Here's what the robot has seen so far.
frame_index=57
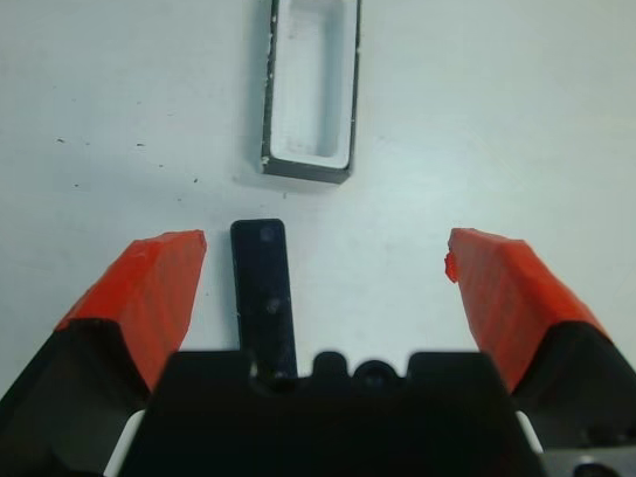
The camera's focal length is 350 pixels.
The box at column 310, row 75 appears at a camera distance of 206 mm.
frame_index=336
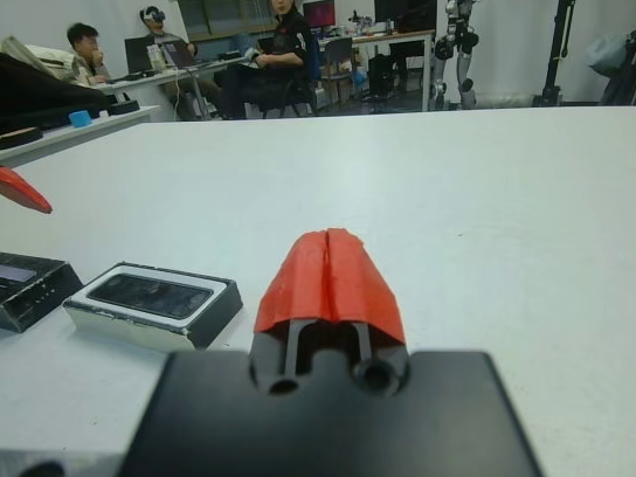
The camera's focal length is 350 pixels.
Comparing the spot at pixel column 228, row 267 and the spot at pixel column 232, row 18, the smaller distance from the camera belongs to the spot at pixel column 228, row 267.
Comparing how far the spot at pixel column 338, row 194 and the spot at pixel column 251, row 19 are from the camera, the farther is the spot at pixel column 251, row 19.
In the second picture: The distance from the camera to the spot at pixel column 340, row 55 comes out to 2894 mm.
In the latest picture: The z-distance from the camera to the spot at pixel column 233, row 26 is 3701 mm.
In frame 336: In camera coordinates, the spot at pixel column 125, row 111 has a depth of 1143 mm.
